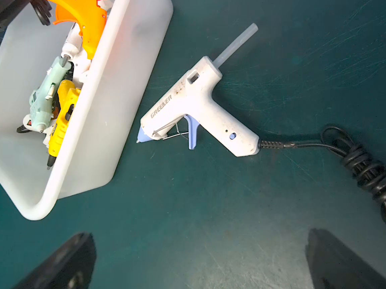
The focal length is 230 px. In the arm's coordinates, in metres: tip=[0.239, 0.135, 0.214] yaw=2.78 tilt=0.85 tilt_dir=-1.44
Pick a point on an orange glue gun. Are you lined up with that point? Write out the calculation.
Orange glue gun: pixel (79, 8)
Where the gripper would land if it went straight down: (279, 208)
Gap right in the picture ≈ -0.239 m
Gap up in the picture ≈ 0.257 m
Picture right, in the arm's axes = (cos(yaw), sin(yaw)) = (cos(2.78), sin(2.78)) = (-0.935, 0.354)
Picture up, in the arm's axes = (-sin(yaw), cos(yaw)) = (-0.354, -0.935)
Move = gap right × picture right + gap up × picture up = -0.239 × (-0.935, 0.354) + 0.257 × (-0.354, -0.935) = (0.132, -0.325) m
New position = tip + move = (0.239, 0.135) + (0.132, -0.325) = (0.371, -0.190) m
Length of the move = √(0.132² + (-0.325)²) = 0.351 m
Lined up (within 0.02 m)? 0.351 ≥ 0.02, so no
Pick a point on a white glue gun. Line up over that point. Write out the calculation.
White glue gun: pixel (198, 104)
Where the gripper would land if it went straight down: (279, 208)
Gap right in the picture ≈ -0.090 m
Gap up in the picture ≈ 0.125 m
Picture right, in the arm's axes = (cos(yaw), sin(yaw)) = (cos(2.78), sin(2.78)) = (-0.935, 0.354)
Picture up, in the arm's axes = (-sin(yaw), cos(yaw)) = (-0.354, -0.935)
Move = gap right × picture right + gap up × picture up = -0.090 × (-0.935, 0.354) + 0.125 × (-0.354, -0.935) = (0.040, -0.149) m
New position = tip + move = (0.239, 0.135) + (0.040, -0.149) = (0.279, -0.014) m
Length of the move = √(0.040² + (-0.149)²) = 0.154 m
Lined up already (within 0.02 m)? 0.154 ≥ 0.02, so no
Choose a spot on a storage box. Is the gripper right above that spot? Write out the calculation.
Storage box: pixel (149, 16)
Where the gripper would land if it went straight down: (279, 208)
Gap right in the picture ≈ -0.163 m
Gap up in the picture ≈ 0.262 m
Picture right, in the arm's axes = (cos(yaw), sin(yaw)) = (cos(2.78), sin(2.78)) = (-0.935, 0.354)
Picture up, in the arm's axes = (-sin(yaw), cos(yaw)) = (-0.354, -0.935)
Move = gap right × picture right + gap up × picture up = -0.163 × (-0.935, 0.354) + 0.262 × (-0.354, -0.935) = (0.060, -0.303) m
New position = tip + move = (0.239, 0.135) + (0.060, -0.303) = (0.299, -0.168) m
Length of the move = √(0.060² + (-0.303)²) = 0.309 m
Lined up (within 0.02 m)? 0.309 ≥ 0.02, so no
